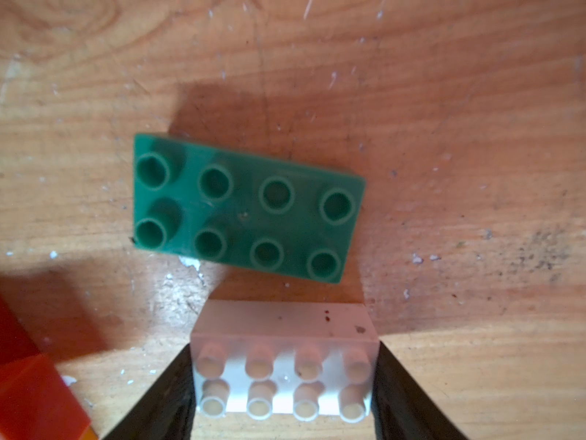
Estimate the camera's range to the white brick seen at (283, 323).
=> 0.089 m.
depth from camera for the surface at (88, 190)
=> 0.088 m.
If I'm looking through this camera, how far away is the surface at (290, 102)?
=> 0.081 m.
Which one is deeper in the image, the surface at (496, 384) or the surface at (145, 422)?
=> The surface at (496, 384).
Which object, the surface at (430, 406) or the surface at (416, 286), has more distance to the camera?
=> The surface at (416, 286).
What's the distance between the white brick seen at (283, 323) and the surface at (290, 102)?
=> 0.072 m.
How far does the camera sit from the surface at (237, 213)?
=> 0.070 m.
